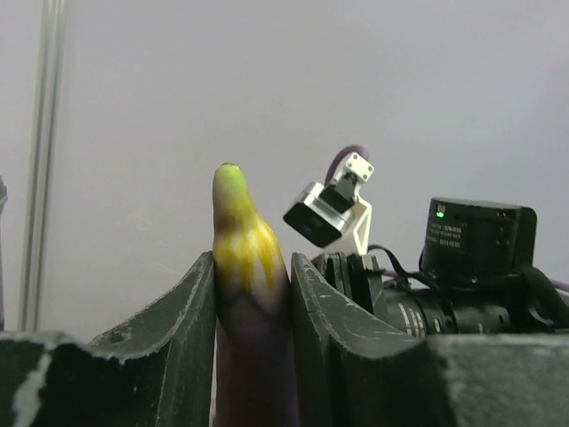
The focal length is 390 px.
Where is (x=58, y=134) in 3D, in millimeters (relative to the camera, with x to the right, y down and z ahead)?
(-436, -152, 710)

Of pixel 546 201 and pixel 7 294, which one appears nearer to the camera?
pixel 546 201

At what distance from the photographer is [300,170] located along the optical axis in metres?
0.657

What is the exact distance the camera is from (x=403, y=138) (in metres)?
0.633

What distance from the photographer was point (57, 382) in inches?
1.45

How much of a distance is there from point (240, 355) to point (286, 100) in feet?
1.899

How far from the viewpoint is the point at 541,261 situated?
0.622 meters

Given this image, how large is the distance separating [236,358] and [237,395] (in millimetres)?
13

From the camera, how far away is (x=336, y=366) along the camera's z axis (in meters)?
0.070

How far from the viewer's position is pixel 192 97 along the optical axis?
26.37 inches

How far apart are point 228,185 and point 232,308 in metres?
0.041

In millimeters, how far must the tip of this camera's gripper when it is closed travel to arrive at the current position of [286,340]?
34

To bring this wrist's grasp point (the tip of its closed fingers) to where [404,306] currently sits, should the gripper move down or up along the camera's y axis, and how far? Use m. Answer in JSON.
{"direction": "down", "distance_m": 0.040}

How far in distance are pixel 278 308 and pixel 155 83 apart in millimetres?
655

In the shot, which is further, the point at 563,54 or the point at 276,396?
the point at 563,54

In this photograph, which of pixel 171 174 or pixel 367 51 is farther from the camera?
pixel 171 174

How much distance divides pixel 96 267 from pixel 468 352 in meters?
0.795

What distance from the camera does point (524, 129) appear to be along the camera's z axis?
0.612 meters

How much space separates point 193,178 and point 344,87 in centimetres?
30.2

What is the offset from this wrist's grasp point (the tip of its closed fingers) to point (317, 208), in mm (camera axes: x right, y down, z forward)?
(34, -22, 125)

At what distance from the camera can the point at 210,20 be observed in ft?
2.143

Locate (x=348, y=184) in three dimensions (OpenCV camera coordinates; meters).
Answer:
(0.044, -0.020, 0.274)

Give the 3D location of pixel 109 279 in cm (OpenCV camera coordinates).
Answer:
(-33.9, 12.8, 72.3)

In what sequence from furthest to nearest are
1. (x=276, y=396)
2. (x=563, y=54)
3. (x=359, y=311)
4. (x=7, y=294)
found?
1. (x=7, y=294)
2. (x=563, y=54)
3. (x=276, y=396)
4. (x=359, y=311)

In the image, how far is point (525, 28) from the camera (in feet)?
1.968

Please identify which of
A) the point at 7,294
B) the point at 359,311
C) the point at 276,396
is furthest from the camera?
the point at 7,294

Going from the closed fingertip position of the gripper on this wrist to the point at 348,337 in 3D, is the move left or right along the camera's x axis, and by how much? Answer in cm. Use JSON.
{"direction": "right", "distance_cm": 2.3}
